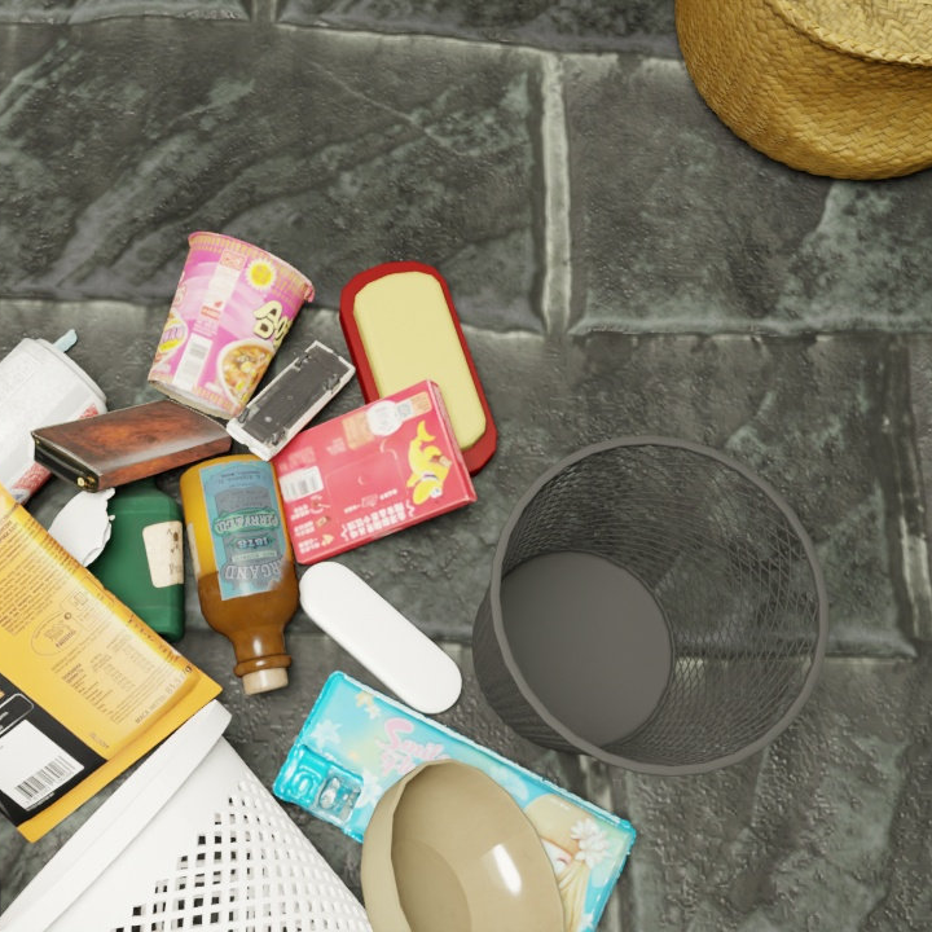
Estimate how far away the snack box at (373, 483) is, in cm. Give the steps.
Edges: (285, 520), (461, 451)
Actual size ≈ 13.1 cm
Size in the image = √((461 - 285)² + (520 - 451)²) = 189 px
Focal length ≈ 1190 px
Distance = focal length × actual size / size in the image = 1190 × 13.1 / 189 = 82.5 cm
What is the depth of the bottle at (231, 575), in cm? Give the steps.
Edges: (222, 457), (264, 693)
Actual size ≈ 16.3 cm
Size in the image = √((264 - 222)² + (693 - 457)²) = 240 px
Distance = focal length × actual size / size in the image = 1190 × 16.3 / 240 = 80.8 cm
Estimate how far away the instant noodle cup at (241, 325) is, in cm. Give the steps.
Edges: (259, 247), (192, 408)
Actual size ≈ 12.4 cm
Size in the image = √((259 - 192)² + (408 - 247)²) = 174 px
Distance = focal length × actual size / size in the image = 1190 × 12.4 / 174 = 84.8 cm
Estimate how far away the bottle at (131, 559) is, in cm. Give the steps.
Edges: (152, 478), (152, 629)
Actual size ≈ 10.2 cm
Size in the image = 629 - 478 = 151 px
Distance = focal length × actual size / size in the image = 1190 × 10.2 / 151 = 80.4 cm
